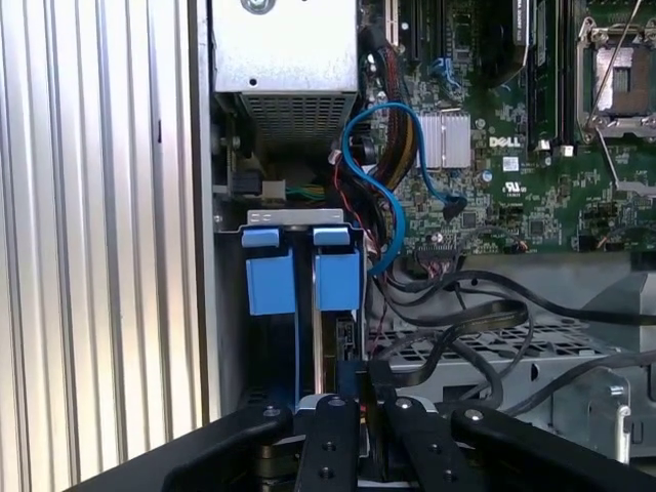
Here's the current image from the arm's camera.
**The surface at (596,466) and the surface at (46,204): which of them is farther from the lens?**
the surface at (46,204)

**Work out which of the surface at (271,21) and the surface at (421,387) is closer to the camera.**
the surface at (271,21)

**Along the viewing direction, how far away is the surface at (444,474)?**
about 7.8 centimeters

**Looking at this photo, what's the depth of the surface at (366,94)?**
about 29.2 centimeters

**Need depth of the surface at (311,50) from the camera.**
about 17.4 centimeters

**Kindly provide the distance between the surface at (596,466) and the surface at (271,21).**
about 18.7 centimeters

